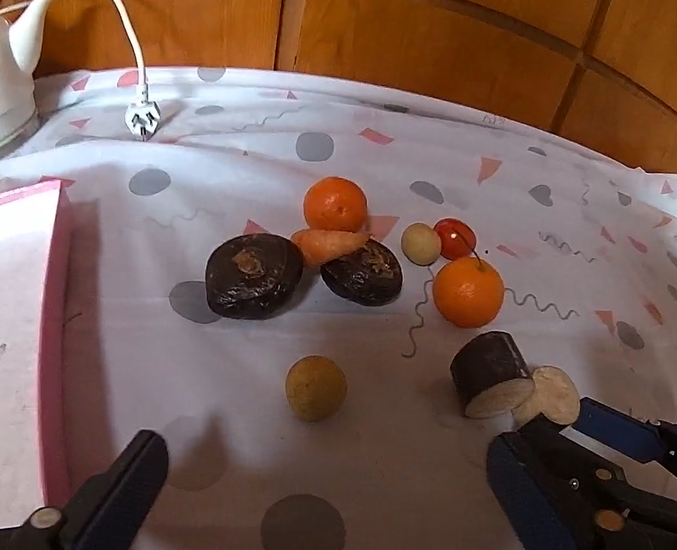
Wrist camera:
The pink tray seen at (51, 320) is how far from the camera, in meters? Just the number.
0.138
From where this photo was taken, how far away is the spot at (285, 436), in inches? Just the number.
5.8
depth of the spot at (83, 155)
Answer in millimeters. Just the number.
258
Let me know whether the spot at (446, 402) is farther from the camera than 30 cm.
no
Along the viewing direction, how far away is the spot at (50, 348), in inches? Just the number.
5.1
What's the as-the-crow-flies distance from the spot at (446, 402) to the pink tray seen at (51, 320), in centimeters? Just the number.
18.3
